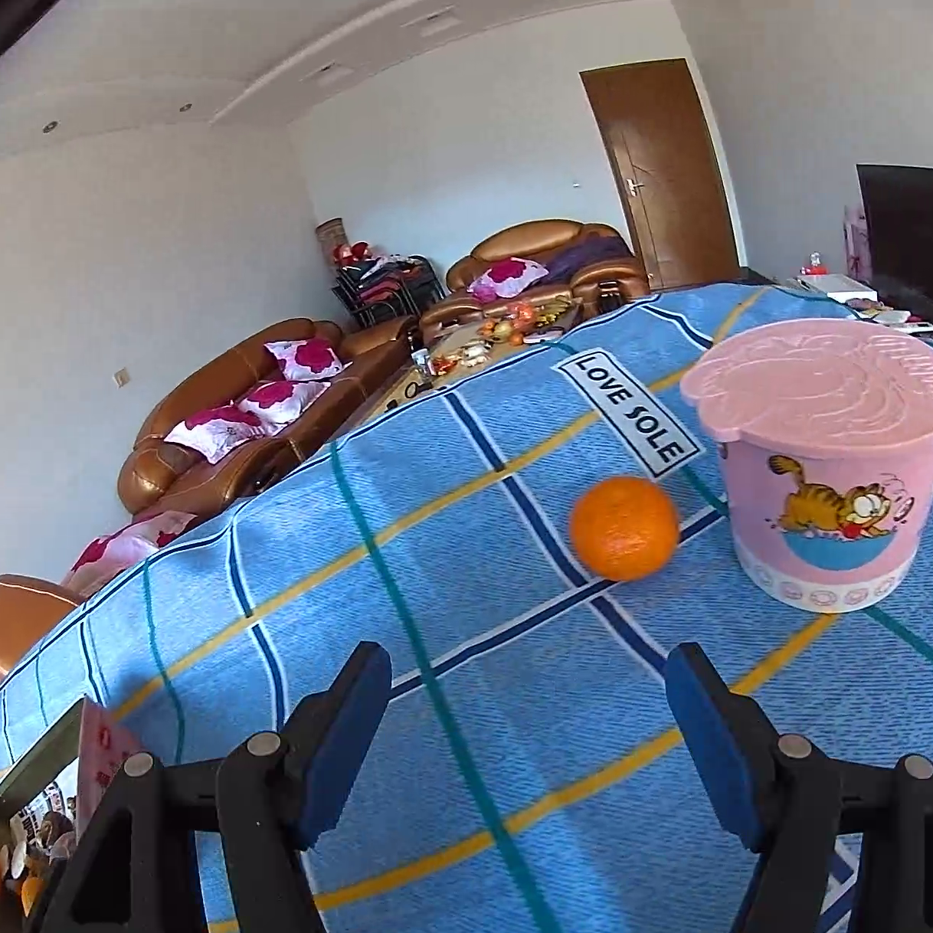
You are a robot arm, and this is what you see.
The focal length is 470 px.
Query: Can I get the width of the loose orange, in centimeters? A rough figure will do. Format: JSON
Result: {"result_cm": 5}
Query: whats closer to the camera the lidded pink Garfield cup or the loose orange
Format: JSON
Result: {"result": "lidded pink Garfield cup"}
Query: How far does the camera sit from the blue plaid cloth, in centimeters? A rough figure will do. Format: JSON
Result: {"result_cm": 20}
